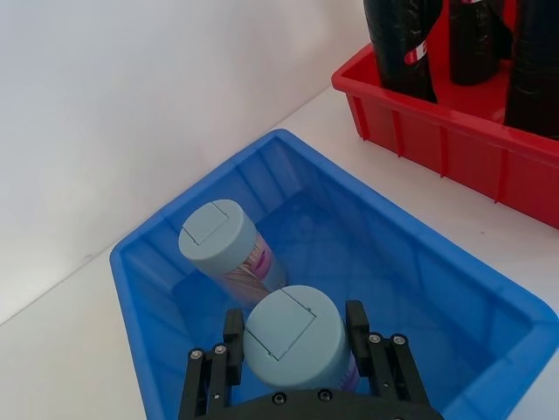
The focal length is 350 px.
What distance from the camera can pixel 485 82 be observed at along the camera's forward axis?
0.338 m

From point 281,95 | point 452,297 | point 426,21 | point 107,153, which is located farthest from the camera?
point 281,95

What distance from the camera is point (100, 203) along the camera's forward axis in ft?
1.177

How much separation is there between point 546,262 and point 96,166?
0.384 meters

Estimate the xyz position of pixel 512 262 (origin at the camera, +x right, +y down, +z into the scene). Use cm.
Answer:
(15.6, 3.9, 23.0)

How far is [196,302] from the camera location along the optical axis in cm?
29.6

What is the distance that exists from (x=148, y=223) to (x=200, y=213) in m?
0.064

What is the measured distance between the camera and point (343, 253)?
0.275 meters

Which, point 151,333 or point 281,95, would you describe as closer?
point 151,333

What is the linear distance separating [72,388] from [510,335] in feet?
1.044

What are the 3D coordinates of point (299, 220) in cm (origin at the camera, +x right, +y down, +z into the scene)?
(1.6, 1.4, 31.3)

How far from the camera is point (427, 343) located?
0.213 metres

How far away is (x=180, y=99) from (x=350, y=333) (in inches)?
11.36

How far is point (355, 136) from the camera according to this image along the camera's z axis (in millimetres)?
367

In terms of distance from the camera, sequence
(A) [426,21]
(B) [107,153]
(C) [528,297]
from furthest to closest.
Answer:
1. (B) [107,153]
2. (A) [426,21]
3. (C) [528,297]

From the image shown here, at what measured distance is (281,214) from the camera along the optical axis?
0.324 meters

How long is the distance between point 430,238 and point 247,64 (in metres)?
0.280

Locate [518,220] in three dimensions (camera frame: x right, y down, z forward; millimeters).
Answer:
(171, 11, 246)

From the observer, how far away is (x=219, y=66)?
35.7 centimetres

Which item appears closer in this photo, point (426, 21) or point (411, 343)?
point (411, 343)

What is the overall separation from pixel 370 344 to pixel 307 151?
15.3 centimetres

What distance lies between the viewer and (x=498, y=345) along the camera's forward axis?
0.182 metres

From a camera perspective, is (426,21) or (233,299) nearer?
(426,21)
